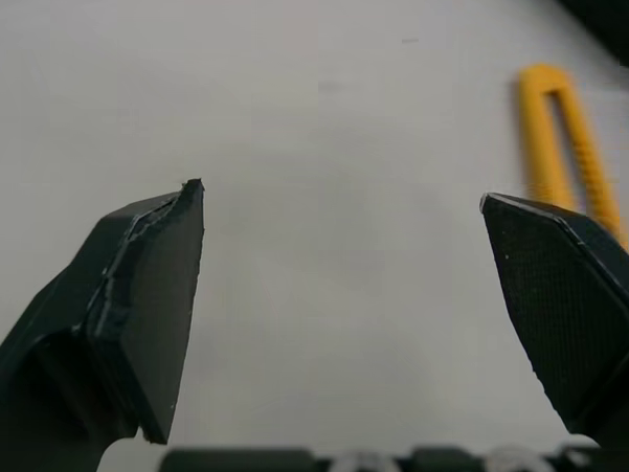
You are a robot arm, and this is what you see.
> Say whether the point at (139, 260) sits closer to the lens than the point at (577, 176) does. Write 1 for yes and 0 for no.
1
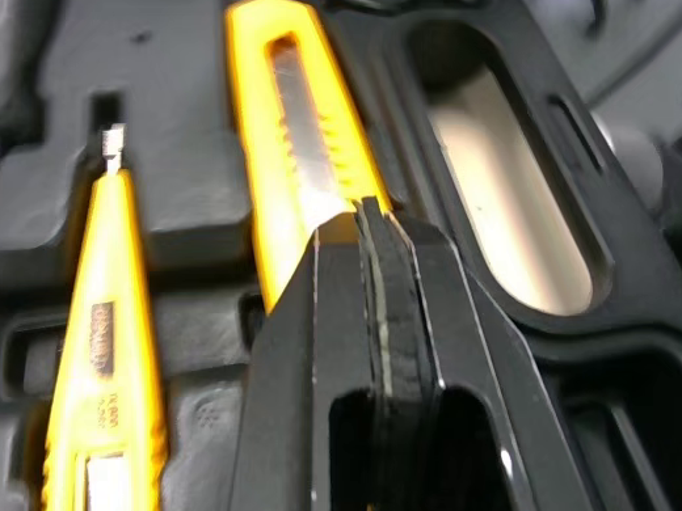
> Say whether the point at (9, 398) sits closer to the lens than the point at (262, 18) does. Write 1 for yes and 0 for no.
1
